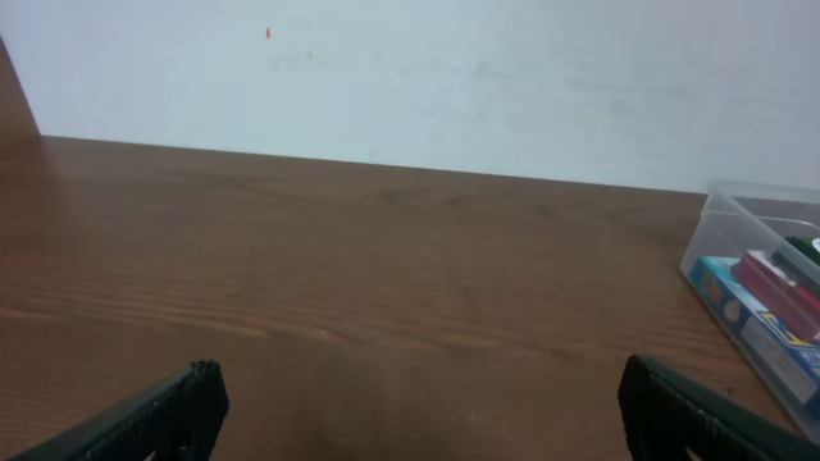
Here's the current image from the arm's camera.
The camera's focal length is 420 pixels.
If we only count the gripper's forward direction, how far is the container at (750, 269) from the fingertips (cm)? 23.6
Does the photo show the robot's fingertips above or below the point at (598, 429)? above
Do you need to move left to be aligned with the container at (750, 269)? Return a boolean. false
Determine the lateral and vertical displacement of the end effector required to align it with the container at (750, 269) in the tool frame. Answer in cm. 29.2 to the right, 11.5 down
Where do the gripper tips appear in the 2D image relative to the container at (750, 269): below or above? below
